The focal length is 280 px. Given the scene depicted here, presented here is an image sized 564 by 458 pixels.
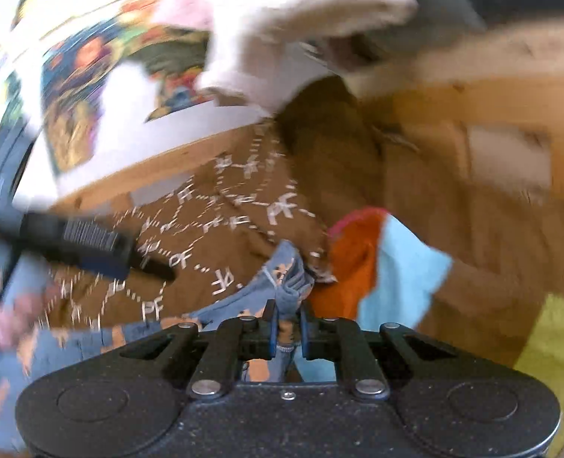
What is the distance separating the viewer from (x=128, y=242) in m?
0.161

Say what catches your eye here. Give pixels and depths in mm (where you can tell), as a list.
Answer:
- brown cloth [210, 221]: 348 mm
- pants [285, 276]
- colourful cloth [397, 265]: 169 mm

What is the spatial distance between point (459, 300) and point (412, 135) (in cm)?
37.9

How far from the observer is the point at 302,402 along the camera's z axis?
1.96 inches

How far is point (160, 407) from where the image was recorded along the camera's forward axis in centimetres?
4.4

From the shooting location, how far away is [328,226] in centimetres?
24.4

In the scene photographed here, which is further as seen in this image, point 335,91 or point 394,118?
point 394,118

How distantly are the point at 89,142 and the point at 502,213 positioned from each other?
75.8 cm

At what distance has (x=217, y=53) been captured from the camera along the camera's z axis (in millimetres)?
282

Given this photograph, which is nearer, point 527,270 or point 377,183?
point 527,270

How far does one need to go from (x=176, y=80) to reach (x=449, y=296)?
65.9 centimetres

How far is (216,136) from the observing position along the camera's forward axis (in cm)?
54.0

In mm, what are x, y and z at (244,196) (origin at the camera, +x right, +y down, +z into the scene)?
(-43, -37, 315)

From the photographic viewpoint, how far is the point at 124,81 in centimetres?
51.3

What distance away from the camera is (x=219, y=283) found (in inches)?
10.99

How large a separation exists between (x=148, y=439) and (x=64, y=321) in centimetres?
38.7

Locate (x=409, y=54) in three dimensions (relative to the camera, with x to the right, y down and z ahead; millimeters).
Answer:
(195, -275, 338)

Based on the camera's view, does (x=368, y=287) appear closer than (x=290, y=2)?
Yes
